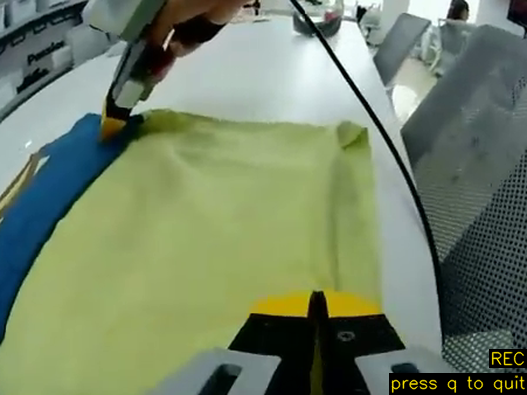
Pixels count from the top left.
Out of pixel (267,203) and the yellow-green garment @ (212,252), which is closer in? yellow-green garment @ (212,252)
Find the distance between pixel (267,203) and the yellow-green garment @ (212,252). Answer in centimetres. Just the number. 5.0
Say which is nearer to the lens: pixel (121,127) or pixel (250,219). pixel (250,219)
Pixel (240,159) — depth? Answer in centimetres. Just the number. 20.4
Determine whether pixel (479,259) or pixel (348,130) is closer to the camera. pixel (479,259)
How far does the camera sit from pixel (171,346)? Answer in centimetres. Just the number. 10.1
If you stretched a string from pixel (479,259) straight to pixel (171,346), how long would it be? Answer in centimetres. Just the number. 18.3
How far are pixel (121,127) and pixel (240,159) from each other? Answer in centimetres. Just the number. 14.3
